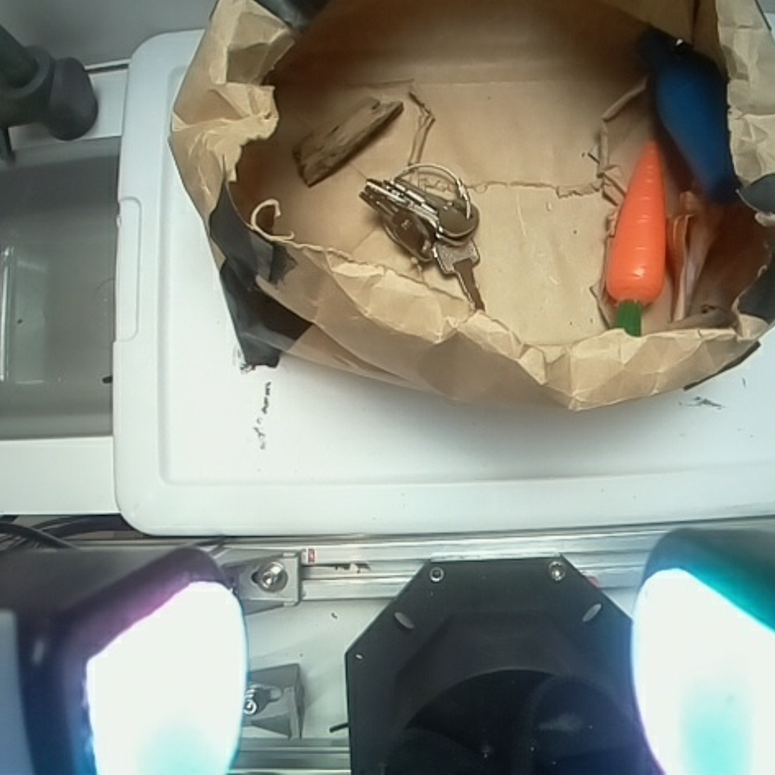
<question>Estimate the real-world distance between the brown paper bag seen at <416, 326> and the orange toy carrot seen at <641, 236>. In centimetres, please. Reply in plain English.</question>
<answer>Between the brown paper bag seen at <416, 326> and the orange toy carrot seen at <641, 236>, the distance is 15.5 centimetres.</answer>
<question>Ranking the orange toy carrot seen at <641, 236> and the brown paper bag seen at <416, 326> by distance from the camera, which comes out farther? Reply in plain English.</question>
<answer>Ranking the orange toy carrot seen at <641, 236> and the brown paper bag seen at <416, 326> by depth, the farther comes out as the orange toy carrot.</answer>
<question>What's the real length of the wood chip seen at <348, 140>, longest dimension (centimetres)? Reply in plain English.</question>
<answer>Measured along its longest side, the wood chip seen at <348, 140> is about 6.8 centimetres.</answer>
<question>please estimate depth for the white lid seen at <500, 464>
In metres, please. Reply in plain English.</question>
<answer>The white lid seen at <500, 464> is at a depth of 0.287 metres.</answer>
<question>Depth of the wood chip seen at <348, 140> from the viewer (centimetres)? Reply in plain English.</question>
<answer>The wood chip seen at <348, 140> sits 30.0 centimetres from the camera.</answer>
